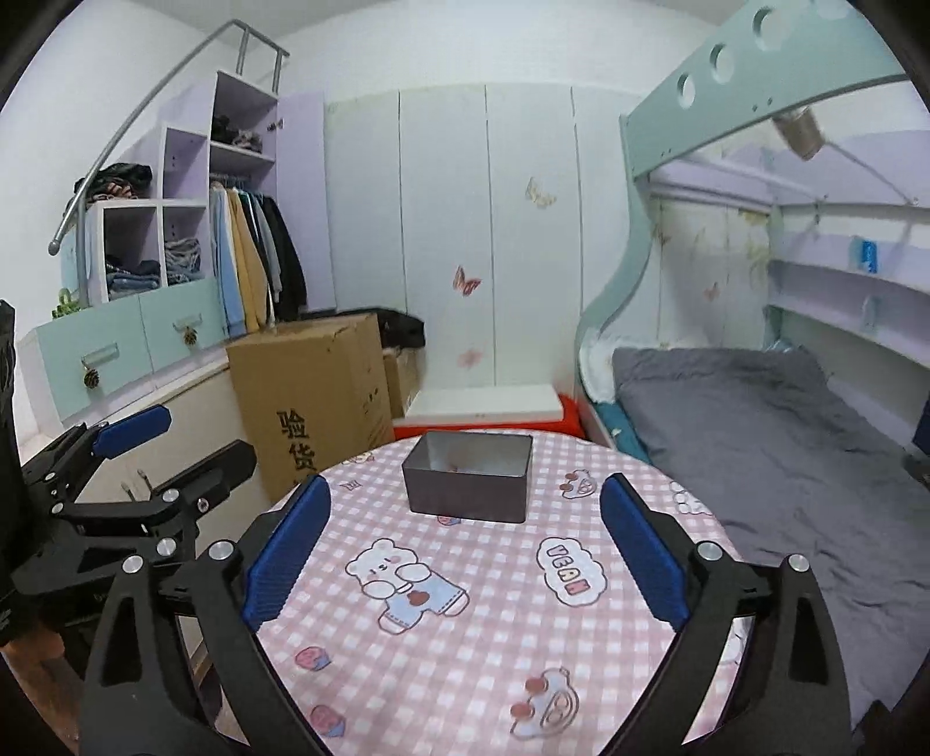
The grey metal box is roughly 138 mm across.
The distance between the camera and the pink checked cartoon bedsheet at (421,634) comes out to 250 mm.
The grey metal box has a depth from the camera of 375 mm.
